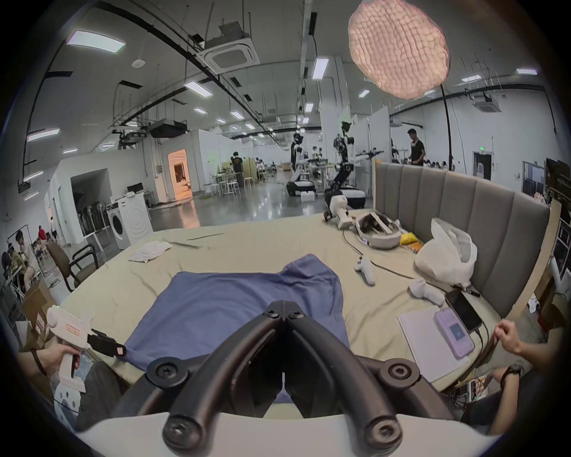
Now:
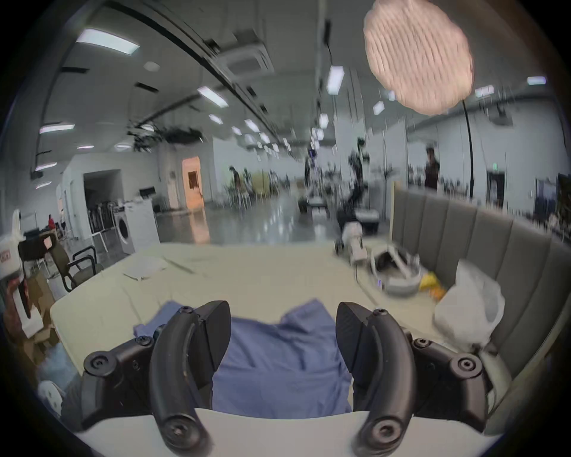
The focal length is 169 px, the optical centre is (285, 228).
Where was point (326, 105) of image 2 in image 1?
[311, 91]
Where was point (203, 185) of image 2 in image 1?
[190, 177]
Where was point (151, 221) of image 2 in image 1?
[144, 214]
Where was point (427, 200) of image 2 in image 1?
[403, 169]
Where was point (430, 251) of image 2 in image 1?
[408, 215]
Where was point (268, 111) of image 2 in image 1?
[253, 100]
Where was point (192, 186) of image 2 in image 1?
[179, 179]
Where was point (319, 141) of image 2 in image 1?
[305, 127]
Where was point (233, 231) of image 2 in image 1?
[223, 219]
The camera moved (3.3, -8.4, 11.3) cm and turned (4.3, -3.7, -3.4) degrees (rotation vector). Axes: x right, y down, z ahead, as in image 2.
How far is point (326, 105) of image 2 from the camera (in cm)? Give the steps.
Match in image 1: (311, 91)
Lens distortion: too large to triangulate
Depth by eye ~ 613.2 cm
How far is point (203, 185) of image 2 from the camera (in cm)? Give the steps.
Match in image 1: (190, 177)
Lens distortion: too large to triangulate
Depth by eye ~ 699.1 cm
